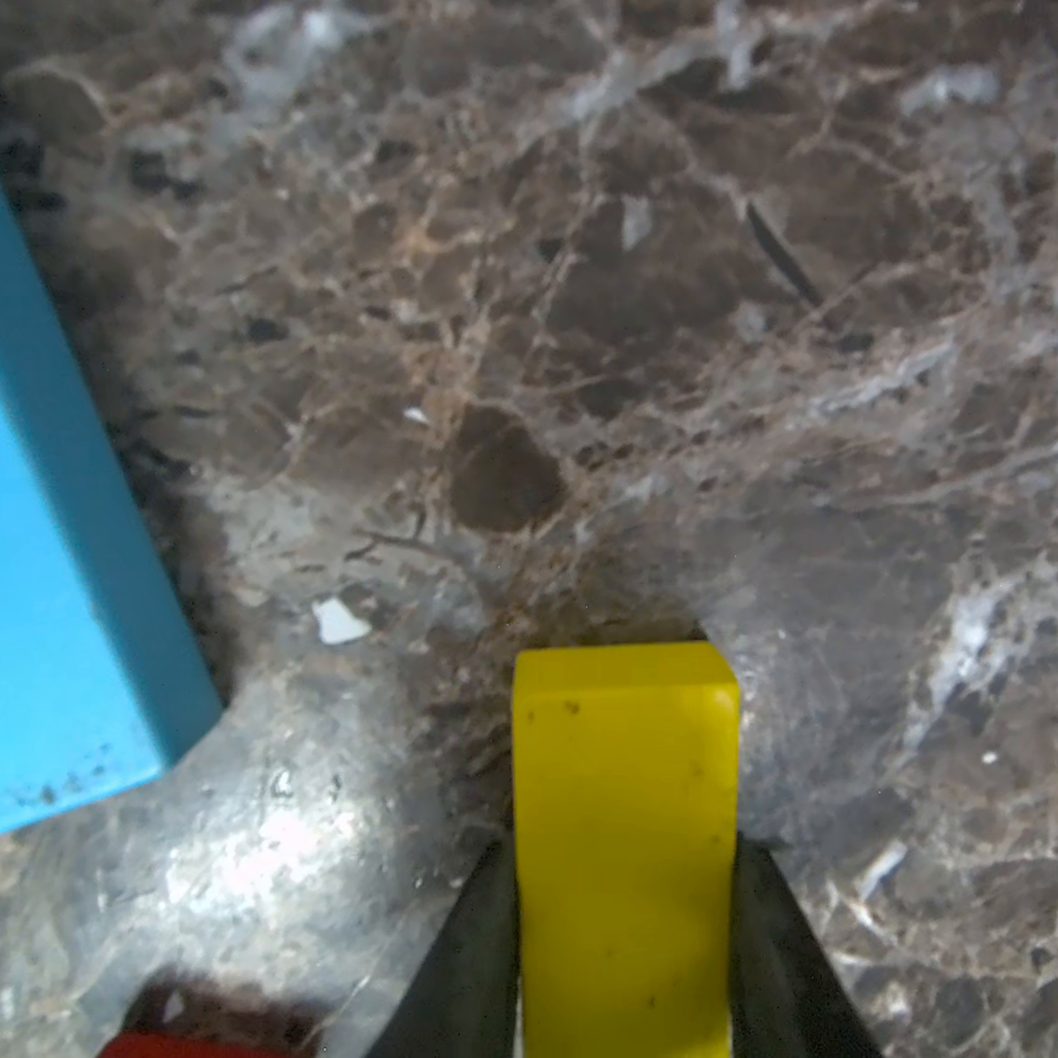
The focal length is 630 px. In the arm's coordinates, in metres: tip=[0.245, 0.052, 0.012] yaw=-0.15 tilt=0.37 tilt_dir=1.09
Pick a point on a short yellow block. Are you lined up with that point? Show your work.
Short yellow block: at (625, 761)
Spot straight below the gripper: (622, 872)
Gap right in the image ≈ -0.001 m
Gap up in the image ≈ 0.022 m
Image right, in the arm's axes = (cos(yaw), sin(yaw)) = (cos(-0.15), sin(-0.15)) = (0.989, -0.149)
Image up, in the arm's axes = (-sin(yaw), cos(yaw)) = (0.149, 0.989)
Move = gap right · image right + gap up · image up = -0.001 · (0.989, -0.149) + 0.022 · (0.149, 0.989) = (0.002, 0.022) m
New position = tip + move = (0.245, 0.052) + (0.002, 0.022) = (0.247, 0.074) m
Length of the move = √(0.002² + 0.022²) = 0.022 m
Lined up (within 0.02 m)? 0.022 ≥ 0.02, so no
